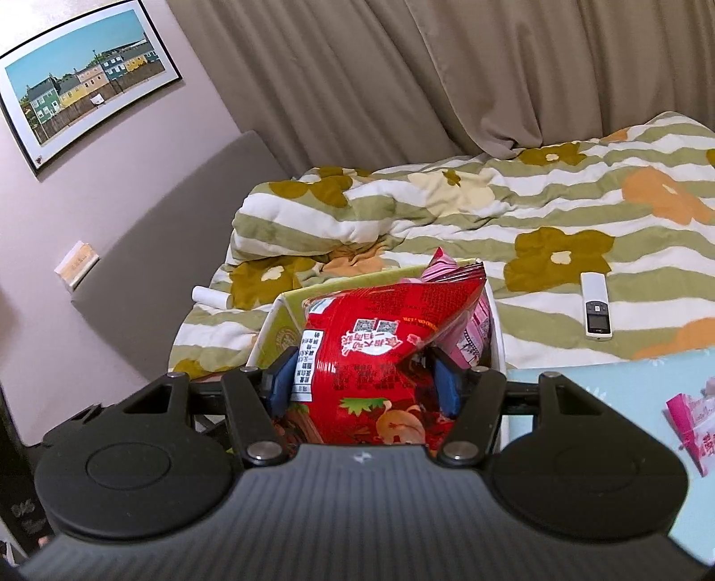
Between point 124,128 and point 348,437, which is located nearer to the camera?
point 348,437

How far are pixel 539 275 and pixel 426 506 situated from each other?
0.70m

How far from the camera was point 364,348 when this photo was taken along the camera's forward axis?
0.367ft

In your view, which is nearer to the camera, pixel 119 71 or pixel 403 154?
pixel 119 71

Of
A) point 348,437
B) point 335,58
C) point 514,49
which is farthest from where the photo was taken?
point 335,58

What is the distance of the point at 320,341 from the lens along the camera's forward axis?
11.9 cm

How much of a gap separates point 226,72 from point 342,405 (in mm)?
1581

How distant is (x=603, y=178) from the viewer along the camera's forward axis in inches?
28.32

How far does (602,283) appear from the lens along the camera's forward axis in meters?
0.54

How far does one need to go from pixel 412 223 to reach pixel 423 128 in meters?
0.53

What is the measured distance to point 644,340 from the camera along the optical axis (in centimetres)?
41.6

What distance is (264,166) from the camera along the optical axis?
1418 mm

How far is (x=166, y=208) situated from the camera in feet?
3.29

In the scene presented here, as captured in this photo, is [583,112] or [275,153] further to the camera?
[275,153]

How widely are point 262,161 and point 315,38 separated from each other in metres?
0.61

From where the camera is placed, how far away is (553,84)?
87.0cm

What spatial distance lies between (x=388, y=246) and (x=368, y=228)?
8.1cm

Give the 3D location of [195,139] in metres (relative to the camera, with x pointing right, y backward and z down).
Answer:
(-0.709, -1.219, -0.577)

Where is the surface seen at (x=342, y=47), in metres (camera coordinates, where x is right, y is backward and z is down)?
(-0.071, -1.068, -0.874)

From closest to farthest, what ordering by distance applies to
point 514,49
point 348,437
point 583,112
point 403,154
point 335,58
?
point 348,437, point 514,49, point 583,112, point 335,58, point 403,154

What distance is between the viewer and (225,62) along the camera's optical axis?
1.18 meters

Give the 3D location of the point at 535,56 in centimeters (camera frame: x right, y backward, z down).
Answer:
(56.7, -80.2, -70.8)

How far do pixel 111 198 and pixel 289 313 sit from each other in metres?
0.98
